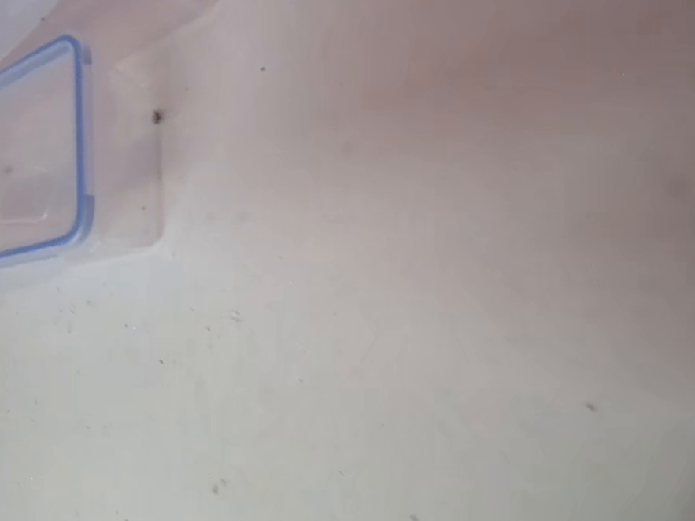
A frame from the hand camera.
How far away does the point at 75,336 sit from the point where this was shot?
9.9 inches

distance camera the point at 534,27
7.8 inches

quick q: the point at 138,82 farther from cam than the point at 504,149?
Yes

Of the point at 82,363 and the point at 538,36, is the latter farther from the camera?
No

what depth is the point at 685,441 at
6.8 inches

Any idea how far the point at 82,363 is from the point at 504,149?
8.1 inches

